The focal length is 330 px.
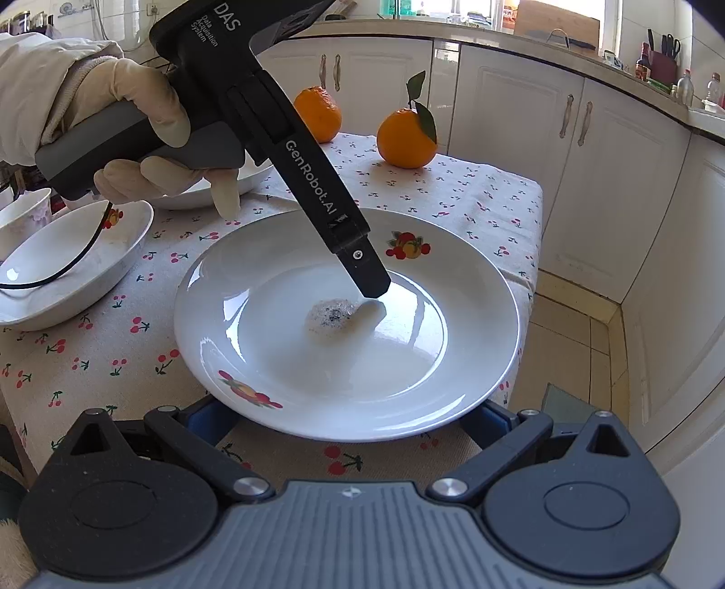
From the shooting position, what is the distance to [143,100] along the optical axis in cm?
11.2

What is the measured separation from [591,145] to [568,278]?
474mm

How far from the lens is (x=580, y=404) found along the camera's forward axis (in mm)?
755

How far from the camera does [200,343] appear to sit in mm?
129

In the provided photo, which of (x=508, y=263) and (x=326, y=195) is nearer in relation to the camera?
(x=326, y=195)

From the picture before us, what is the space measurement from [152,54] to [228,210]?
2.03 metres

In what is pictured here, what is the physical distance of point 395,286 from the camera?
193 mm

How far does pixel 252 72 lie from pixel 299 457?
164mm

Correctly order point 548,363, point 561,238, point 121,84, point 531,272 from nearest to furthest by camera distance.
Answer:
point 121,84 < point 531,272 < point 548,363 < point 561,238

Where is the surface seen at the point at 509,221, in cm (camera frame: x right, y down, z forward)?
(16.9, -9.5, 32.3)

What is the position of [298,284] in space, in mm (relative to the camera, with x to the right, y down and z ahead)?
(-29, -15, 189)

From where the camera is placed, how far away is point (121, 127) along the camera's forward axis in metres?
0.12

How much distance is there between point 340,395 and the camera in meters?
0.14

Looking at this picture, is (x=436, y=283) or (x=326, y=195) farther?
(x=436, y=283)

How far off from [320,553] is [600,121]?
110.8 cm

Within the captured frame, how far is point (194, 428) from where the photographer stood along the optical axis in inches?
3.66

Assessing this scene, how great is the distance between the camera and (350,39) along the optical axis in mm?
881
